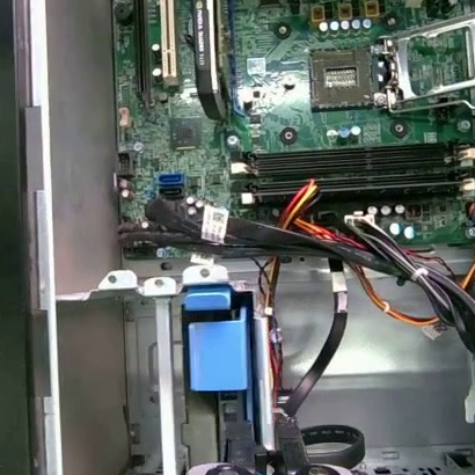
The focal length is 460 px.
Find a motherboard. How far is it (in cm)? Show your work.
Pixel: (251, 80)
Opposite edges: (118, 112), (472, 112)
Size in the image = 472 - 118 = 354 px
Real size ~ 24.2 cm
Depth = focal length * real size / size in the image = 460 * 24.2 / 354 = 31.4 cm
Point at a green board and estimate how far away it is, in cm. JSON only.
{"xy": [275, 42], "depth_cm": 31.8}
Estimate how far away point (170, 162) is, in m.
0.321
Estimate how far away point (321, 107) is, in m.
0.313
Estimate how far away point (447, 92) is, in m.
0.298
